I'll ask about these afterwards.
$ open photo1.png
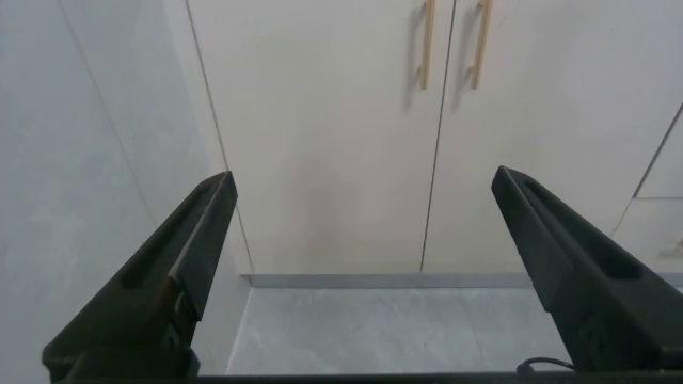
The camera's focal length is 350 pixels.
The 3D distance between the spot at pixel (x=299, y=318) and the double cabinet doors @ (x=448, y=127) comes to 0.565 metres.
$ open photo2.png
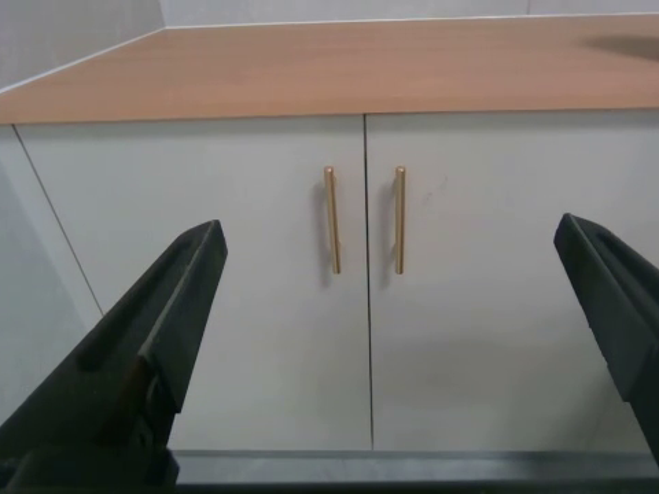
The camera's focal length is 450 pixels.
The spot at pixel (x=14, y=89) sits 0.579 metres from the camera.
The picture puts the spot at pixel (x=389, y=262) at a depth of 0.597 metres.
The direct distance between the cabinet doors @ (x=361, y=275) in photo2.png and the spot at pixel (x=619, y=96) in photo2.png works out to 0.364 metres.
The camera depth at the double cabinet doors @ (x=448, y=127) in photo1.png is 0.625 metres.
